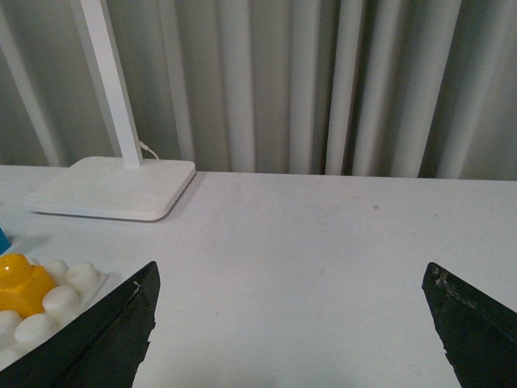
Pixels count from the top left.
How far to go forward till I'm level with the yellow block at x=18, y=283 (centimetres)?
Close to 11.2 centimetres.

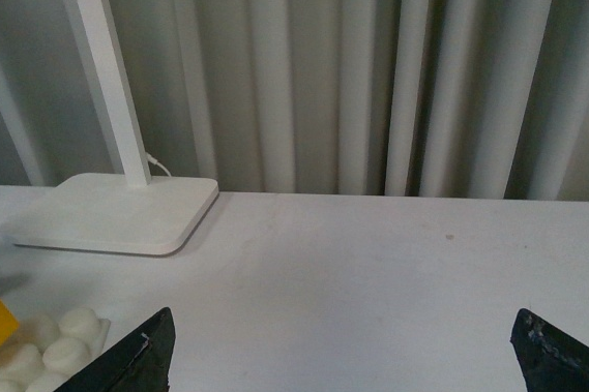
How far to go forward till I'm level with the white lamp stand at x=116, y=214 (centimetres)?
Close to 32.9 centimetres.

